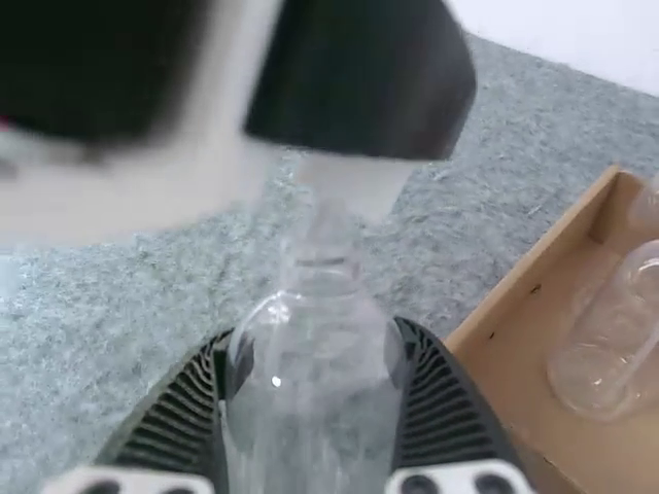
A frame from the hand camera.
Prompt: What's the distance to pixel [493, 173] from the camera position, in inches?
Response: Maybe 16.2 in.

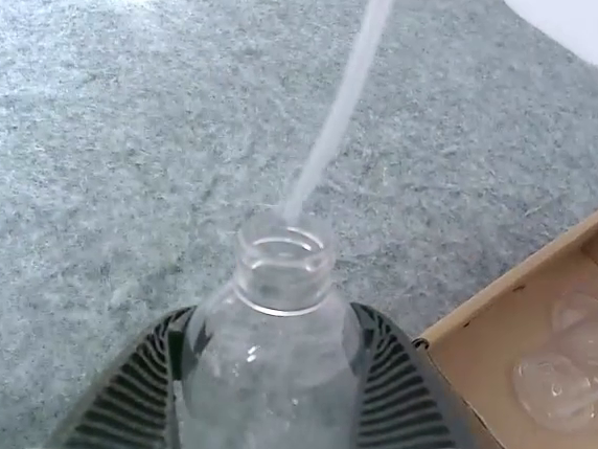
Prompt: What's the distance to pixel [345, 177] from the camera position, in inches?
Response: Maybe 12.8 in.

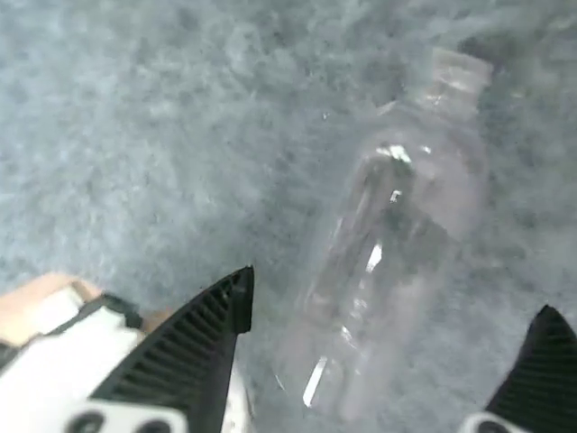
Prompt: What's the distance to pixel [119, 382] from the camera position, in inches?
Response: Maybe 3.3 in.

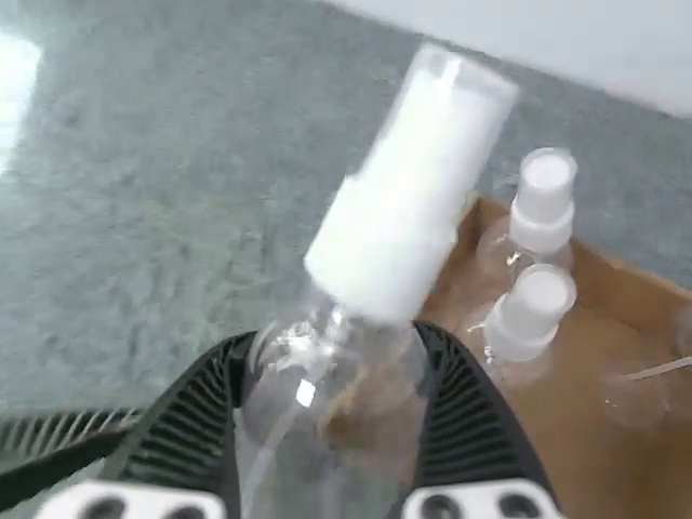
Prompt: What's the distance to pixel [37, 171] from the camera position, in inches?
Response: Maybe 16.6 in.

